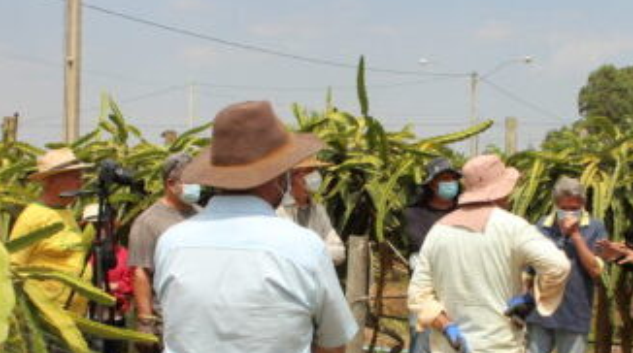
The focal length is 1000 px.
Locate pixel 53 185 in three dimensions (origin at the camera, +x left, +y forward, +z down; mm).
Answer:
(1448, 5664, 53)

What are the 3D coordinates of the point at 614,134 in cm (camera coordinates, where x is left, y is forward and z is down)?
(-219, 728, -31)

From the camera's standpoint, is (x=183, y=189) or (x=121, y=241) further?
(x=121, y=241)

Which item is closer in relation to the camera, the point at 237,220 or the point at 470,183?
the point at 237,220

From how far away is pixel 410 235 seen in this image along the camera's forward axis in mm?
6792

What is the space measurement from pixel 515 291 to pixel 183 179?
2428 millimetres

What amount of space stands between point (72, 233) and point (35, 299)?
0.82 m

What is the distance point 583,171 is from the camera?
7120 mm

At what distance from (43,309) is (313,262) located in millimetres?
1537

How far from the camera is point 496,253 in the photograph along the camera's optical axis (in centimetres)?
462

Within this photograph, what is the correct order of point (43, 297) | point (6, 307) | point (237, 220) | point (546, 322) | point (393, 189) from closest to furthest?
point (6, 307) < point (237, 220) < point (43, 297) < point (546, 322) < point (393, 189)

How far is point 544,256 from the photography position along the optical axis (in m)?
4.52

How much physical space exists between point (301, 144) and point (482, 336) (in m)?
2.07

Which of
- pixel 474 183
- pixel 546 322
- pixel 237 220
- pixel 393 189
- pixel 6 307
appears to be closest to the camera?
pixel 6 307

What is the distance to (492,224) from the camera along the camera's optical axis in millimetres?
4641

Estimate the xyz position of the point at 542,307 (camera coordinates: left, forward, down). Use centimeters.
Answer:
(-104, 453, 60)

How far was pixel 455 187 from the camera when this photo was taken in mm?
6599

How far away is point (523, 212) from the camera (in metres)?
7.13

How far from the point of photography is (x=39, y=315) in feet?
12.8

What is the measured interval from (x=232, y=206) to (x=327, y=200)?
509 cm

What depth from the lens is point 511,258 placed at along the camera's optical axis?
15.2 ft

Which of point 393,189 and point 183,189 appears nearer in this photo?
point 183,189

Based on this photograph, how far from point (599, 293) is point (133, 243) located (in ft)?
12.3
